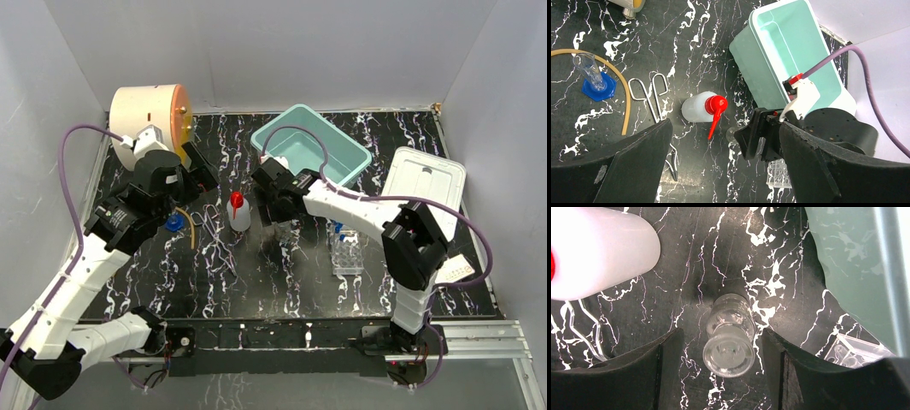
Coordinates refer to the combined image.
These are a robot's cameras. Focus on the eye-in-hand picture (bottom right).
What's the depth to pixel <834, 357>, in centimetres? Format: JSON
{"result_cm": 24.1}

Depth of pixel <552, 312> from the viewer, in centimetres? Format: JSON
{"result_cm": 22.7}

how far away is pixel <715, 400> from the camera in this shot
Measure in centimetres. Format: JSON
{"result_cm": 27.2}

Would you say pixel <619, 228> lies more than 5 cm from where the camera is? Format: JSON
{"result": true}

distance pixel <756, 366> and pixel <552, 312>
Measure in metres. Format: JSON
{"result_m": 0.260}

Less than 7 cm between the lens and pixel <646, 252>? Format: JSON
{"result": false}

